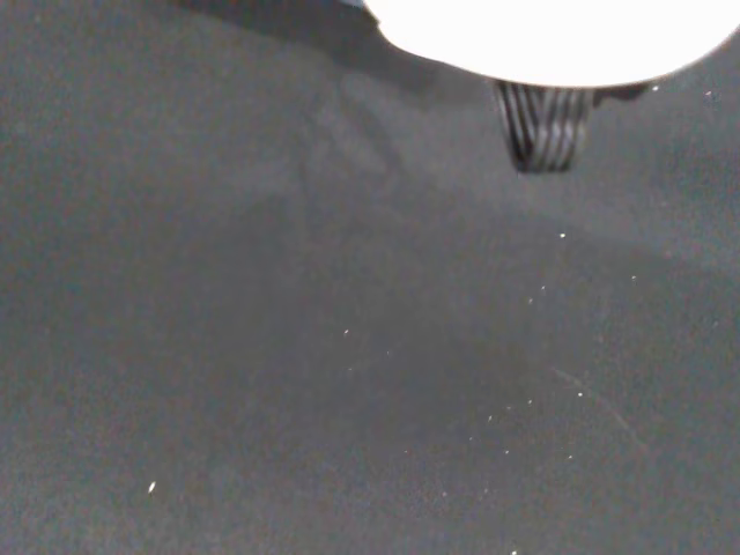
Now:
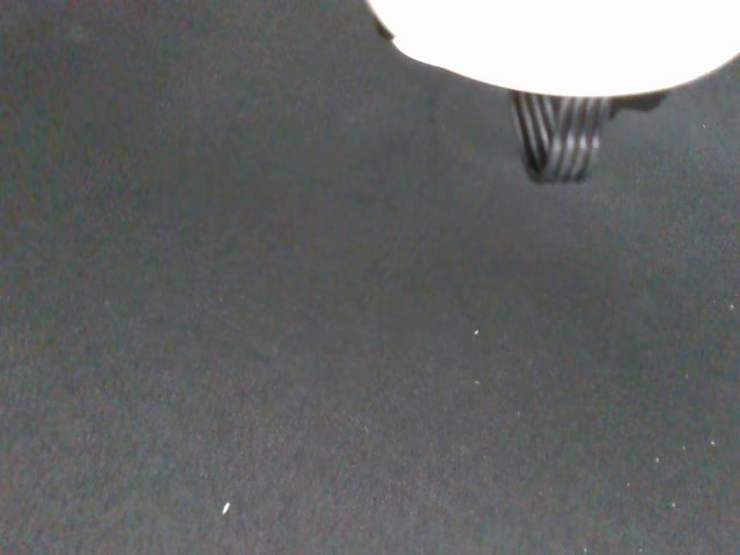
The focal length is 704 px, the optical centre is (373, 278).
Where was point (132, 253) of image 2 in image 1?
[67, 292]
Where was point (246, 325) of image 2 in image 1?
[163, 343]
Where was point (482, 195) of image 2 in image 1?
[343, 235]
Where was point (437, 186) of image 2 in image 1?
[309, 230]
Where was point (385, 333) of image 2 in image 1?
[276, 342]
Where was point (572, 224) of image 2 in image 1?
[411, 253]
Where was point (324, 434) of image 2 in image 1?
[230, 426]
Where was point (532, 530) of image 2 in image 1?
[401, 488]
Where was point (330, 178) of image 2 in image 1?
[226, 227]
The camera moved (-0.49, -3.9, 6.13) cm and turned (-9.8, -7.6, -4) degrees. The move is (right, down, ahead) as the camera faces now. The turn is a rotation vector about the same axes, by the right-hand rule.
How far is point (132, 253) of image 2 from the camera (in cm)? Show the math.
In image 1: (67, 292)
Lens distortion: small
Corrected for the turn = (67, 292) rotated by (9.8, 7.6, 4) degrees = (173, 155)
Disparity in y = 155 - 253 = -98 px
Pixels from centre = 155 - 278 = -123 px
Depth = (focal length * move down - pixels from centre * move ahead) / disparity = (704 * (-3.9) - (-123) * 6.13) / (-98) = (-2745.6 - (-753.99)) / (-98) = -1991.61 / (-98) = 20.3 cm
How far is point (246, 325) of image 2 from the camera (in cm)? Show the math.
In image 1: (163, 343)
Lens distortion: small
Corrected for the turn = (163, 343) rotated by (9.8, 7.6, 4) degrees = (262, 211)
Disparity in y = 211 - 325 = -114 px
Pixels from centre = 211 - 278 = -67 px
Depth = (focal length * move down - pixels from centre * move ahead) / disparity = (704 * (-3.9) - (-67) * 6.13) / (-114) = (-2745.6 - (-410.71)) / (-114) = -2334.89 / (-114) = 20.5 cm
